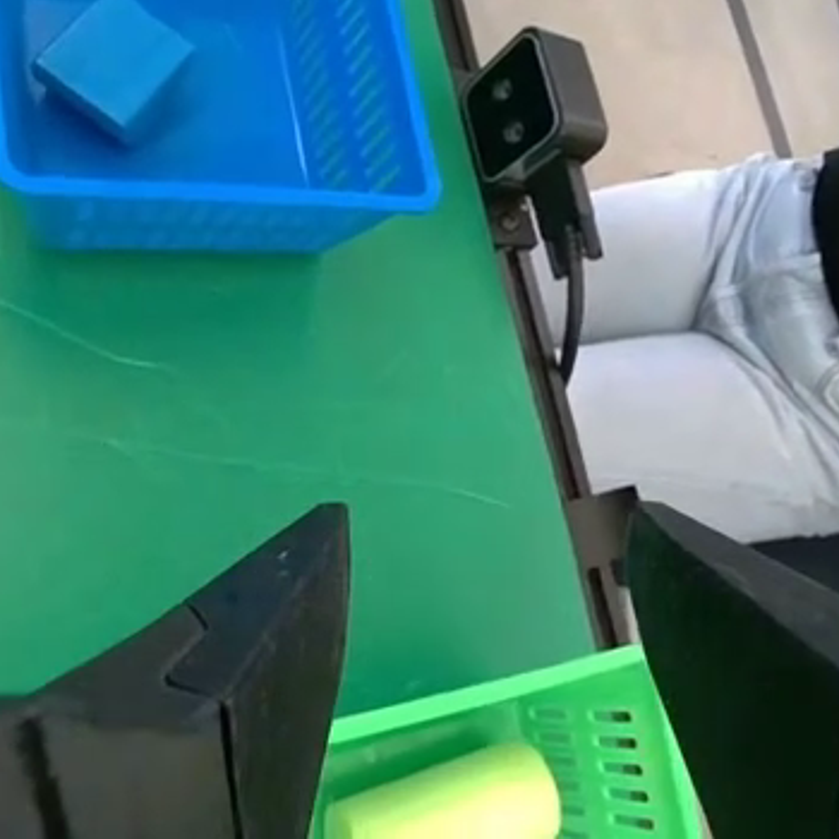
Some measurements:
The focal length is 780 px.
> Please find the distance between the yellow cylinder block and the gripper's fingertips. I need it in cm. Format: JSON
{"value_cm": 12.3}
